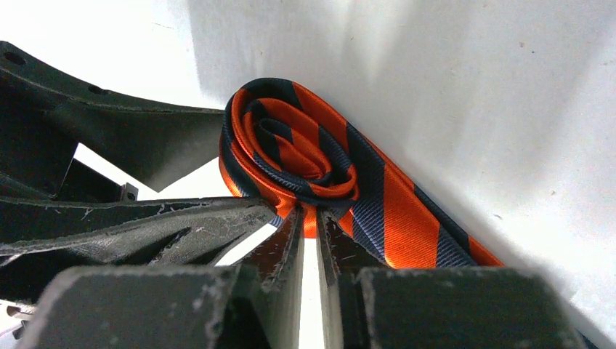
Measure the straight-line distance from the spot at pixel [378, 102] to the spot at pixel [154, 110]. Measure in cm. Approx. 11 centimetres.
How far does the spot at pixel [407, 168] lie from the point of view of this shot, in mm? Approx. 129 millimetres.
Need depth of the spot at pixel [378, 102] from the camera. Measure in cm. Approx. 13 centimetres.
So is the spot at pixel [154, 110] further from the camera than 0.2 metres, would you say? No.
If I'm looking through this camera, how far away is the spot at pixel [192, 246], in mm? Approx. 129 millimetres.
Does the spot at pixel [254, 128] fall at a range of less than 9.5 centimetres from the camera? No.
